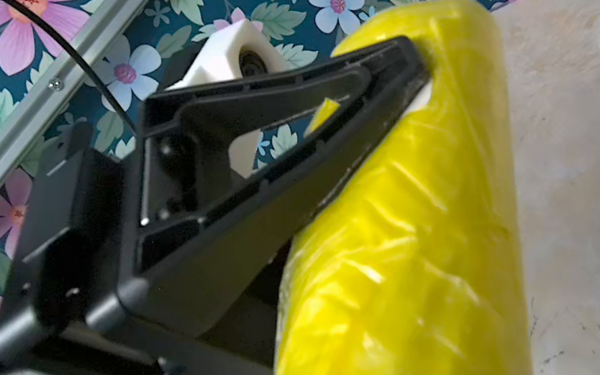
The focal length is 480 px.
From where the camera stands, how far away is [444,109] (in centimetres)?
11.4

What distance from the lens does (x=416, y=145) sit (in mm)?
110

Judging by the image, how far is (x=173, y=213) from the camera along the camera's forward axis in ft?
0.439

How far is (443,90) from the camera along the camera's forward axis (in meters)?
0.118

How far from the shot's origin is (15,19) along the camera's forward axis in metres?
0.584

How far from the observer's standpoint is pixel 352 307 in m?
0.095

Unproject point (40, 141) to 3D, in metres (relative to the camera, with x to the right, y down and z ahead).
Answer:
(-0.281, -0.049, 0.589)

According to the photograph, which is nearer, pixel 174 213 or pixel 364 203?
pixel 364 203

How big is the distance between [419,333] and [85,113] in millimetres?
595

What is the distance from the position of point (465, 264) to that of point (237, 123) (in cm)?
8.7

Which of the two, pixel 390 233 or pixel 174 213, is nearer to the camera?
pixel 390 233

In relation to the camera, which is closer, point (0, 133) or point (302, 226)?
point (302, 226)

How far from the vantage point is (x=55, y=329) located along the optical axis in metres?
0.125

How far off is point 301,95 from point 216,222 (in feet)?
0.146

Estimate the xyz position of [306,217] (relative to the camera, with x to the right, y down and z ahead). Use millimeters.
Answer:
(3, 6, 118)

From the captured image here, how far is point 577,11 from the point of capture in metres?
0.461

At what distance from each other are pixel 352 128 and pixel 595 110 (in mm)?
346

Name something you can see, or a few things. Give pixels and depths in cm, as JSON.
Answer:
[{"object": "roll", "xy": [404, 310], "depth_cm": 9.1}]
